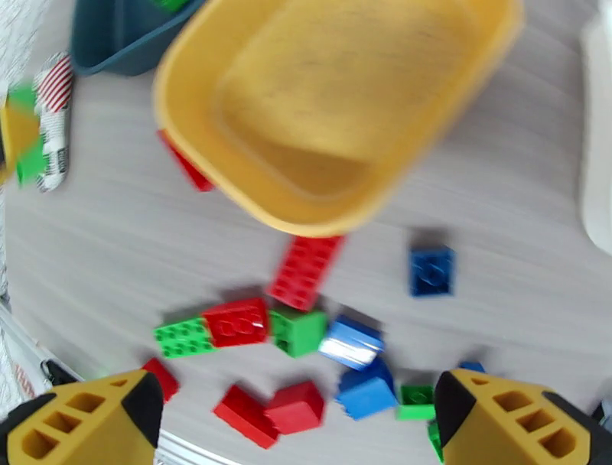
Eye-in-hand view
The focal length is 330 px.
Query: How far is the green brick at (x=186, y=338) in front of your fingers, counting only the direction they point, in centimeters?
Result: about 12.8 centimeters
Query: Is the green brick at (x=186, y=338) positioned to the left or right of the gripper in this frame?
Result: left
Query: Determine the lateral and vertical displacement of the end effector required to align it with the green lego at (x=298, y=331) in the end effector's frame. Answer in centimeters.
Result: left 0.6 centimeters, down 7.7 centimeters
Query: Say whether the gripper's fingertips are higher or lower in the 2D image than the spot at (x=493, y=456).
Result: higher
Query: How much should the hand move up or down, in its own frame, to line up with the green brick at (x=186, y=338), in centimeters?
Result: down 10.9 centimeters
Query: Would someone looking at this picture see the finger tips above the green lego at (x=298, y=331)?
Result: no
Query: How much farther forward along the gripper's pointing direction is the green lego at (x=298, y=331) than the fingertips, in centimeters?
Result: about 11.0 centimeters
